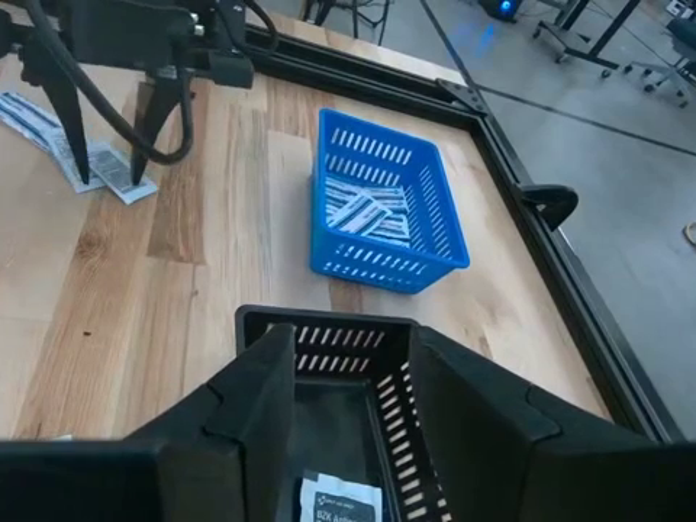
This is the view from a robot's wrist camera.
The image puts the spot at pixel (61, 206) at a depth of 30.4 centimeters.
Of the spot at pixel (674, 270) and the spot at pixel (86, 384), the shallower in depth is the spot at pixel (86, 384).
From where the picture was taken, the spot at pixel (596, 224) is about 270.1 centimeters away.
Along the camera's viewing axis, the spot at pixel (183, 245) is 32.4 centimeters out.
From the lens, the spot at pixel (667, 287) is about 254.2 centimeters away.
